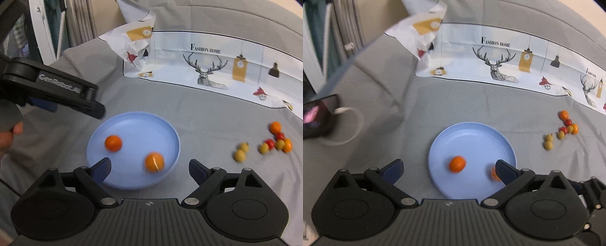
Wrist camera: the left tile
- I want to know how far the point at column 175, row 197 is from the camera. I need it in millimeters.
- Approx. 229 millimeters
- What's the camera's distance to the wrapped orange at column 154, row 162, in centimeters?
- Approx. 24.8 centimeters
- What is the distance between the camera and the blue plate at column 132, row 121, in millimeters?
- Approx. 353 millimeters
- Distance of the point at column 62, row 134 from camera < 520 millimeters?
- Yes
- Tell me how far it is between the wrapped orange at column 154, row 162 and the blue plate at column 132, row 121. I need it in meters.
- Approx. 0.139 meters
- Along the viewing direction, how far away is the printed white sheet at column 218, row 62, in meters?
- Approx. 0.498 meters
